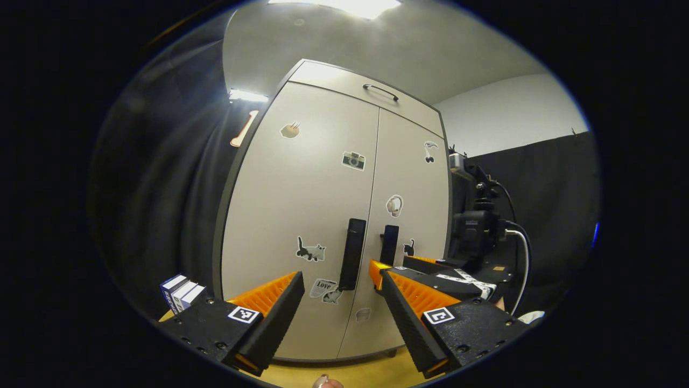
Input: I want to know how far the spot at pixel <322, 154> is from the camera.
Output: roughly 31.0 centimetres
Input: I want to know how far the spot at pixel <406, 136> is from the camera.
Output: roughly 39.7 centimetres
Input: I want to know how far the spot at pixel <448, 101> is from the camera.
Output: roughly 147.7 centimetres
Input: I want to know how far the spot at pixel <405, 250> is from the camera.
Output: roughly 33.4 centimetres
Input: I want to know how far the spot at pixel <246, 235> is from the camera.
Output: roughly 23.9 centimetres
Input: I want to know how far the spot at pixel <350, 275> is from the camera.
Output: roughly 25.4 centimetres
